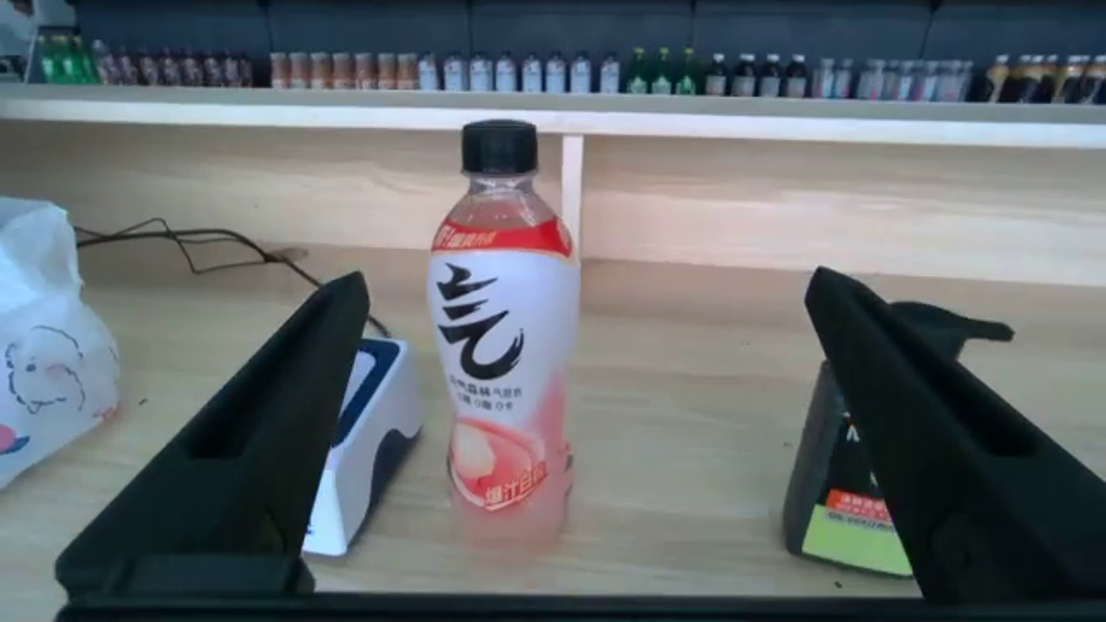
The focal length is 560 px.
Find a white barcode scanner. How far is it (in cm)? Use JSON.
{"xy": [363, 439], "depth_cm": 29.6}
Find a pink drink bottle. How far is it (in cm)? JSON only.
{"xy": [503, 346], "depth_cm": 23.0}
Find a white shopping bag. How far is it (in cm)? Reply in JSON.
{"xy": [44, 346], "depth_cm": 35.8}
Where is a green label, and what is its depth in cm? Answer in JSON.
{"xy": [851, 539], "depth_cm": 27.3}
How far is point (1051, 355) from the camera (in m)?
0.461
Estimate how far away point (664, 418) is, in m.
0.395
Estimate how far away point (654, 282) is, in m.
0.574
